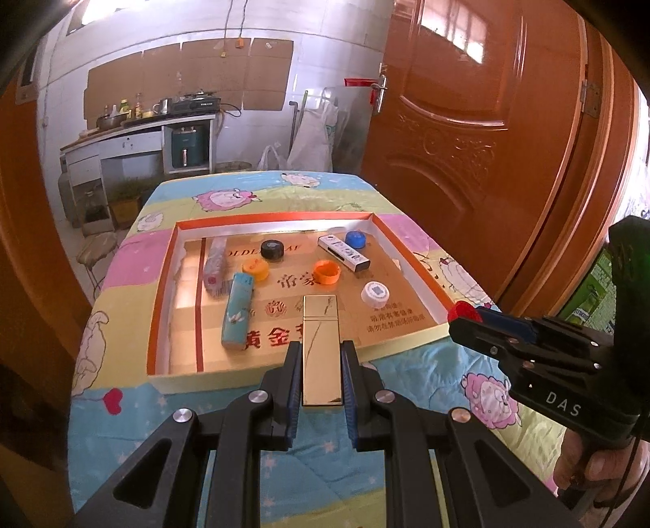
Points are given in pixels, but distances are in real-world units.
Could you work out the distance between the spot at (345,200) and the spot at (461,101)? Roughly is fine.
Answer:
Approximately 50 cm
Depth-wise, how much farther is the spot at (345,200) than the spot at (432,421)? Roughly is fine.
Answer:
Approximately 43 cm
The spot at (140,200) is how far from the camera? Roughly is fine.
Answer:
Approximately 135 cm
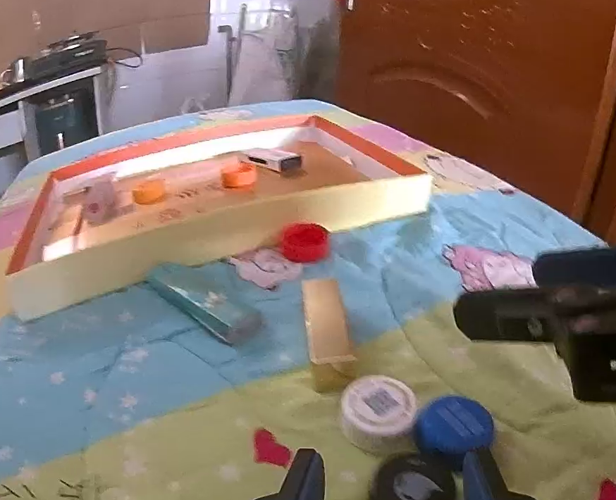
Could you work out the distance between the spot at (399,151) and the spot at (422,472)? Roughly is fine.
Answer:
Approximately 41 cm
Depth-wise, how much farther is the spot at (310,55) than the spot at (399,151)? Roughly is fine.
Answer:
Approximately 126 cm
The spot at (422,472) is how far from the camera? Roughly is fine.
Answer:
Approximately 12 cm
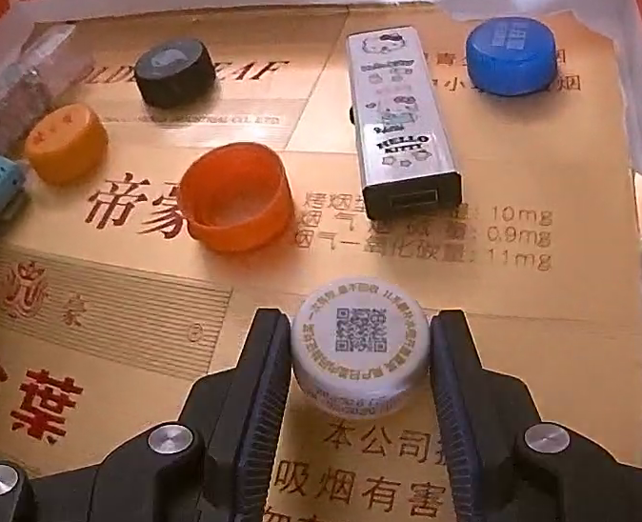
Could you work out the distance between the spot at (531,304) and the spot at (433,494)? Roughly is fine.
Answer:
Approximately 5 cm
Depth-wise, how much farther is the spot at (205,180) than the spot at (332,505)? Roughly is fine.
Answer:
Approximately 4 cm
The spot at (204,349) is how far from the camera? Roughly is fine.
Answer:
Approximately 14 cm
